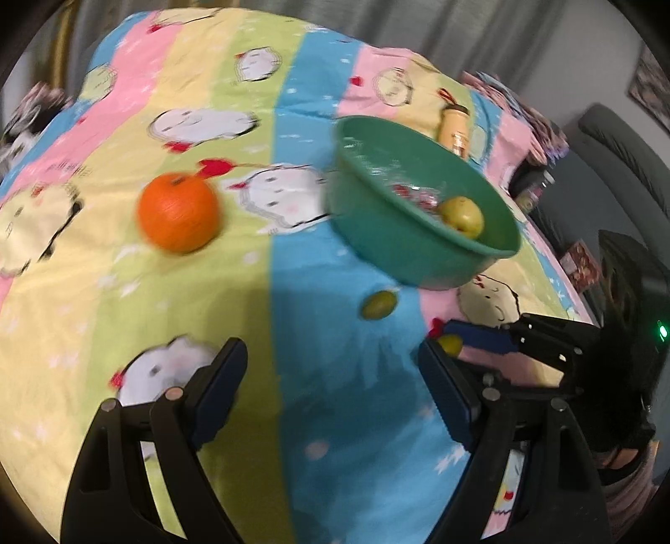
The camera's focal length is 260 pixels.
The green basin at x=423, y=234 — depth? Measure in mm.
155 mm

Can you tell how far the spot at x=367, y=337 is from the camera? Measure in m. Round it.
0.17 m

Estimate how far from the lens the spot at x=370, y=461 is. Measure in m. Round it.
0.11 m

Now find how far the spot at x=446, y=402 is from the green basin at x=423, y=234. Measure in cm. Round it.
11 cm

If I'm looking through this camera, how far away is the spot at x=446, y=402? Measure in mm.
80 mm

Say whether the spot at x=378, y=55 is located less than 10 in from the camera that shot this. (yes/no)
no

